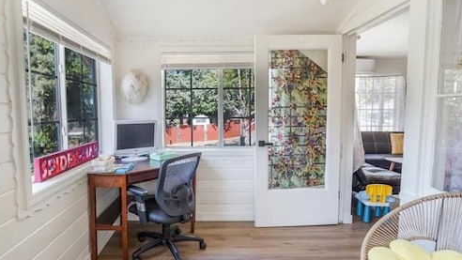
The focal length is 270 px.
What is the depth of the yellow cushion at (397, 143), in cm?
463.3
